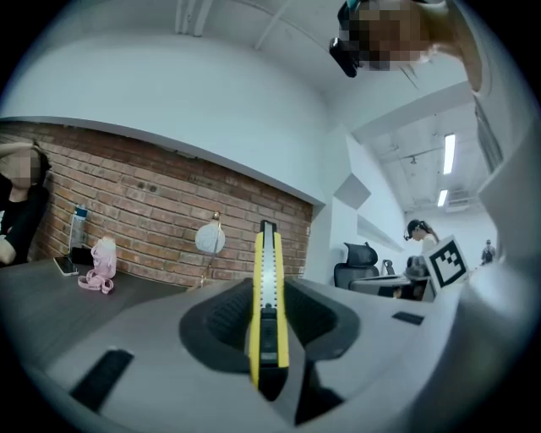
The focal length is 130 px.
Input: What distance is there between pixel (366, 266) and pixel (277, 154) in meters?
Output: 0.991
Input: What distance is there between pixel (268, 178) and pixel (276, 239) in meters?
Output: 0.606
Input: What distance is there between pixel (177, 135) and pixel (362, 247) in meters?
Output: 1.288
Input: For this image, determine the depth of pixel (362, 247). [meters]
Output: 0.791
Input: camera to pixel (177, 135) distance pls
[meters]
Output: 0.443
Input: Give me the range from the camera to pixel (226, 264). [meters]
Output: 0.638
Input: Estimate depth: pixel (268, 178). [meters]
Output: 0.689
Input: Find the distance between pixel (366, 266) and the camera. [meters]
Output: 0.760
